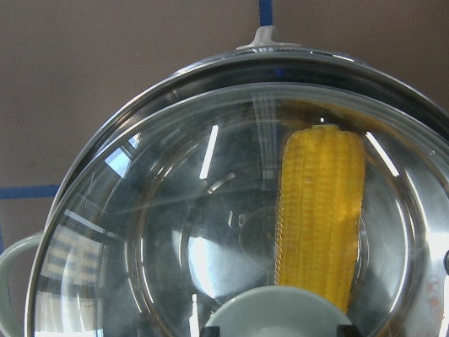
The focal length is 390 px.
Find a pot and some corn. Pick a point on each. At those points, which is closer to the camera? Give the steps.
Pot: pixel (157, 234), depth ≈ 25.4 cm
Corn: pixel (322, 176), depth ≈ 21.9 cm
Compare the depths: 21.9 < 25.4
Closer to the camera: corn
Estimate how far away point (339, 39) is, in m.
0.299
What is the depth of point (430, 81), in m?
0.300
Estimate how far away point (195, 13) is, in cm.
30.2
